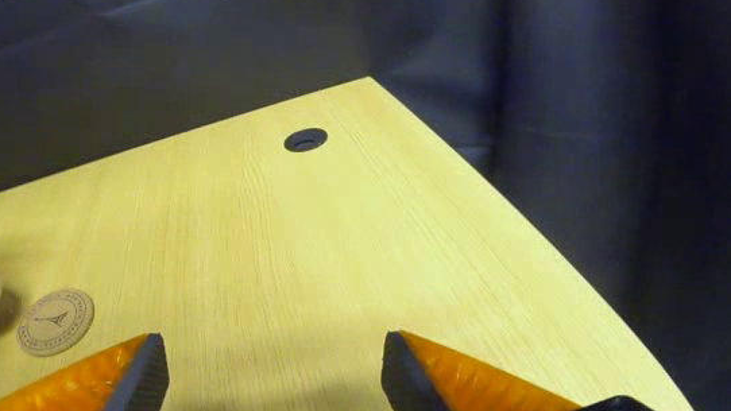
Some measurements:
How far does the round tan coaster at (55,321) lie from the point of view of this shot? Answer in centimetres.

Roughly 29.7 centimetres

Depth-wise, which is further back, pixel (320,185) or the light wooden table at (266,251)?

Pixel (320,185)

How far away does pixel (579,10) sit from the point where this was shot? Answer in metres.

Roughly 0.458 metres

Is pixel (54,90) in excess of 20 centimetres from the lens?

Yes

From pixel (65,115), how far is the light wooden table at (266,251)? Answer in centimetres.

Roughly 38.5 centimetres

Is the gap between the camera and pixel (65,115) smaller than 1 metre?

Yes

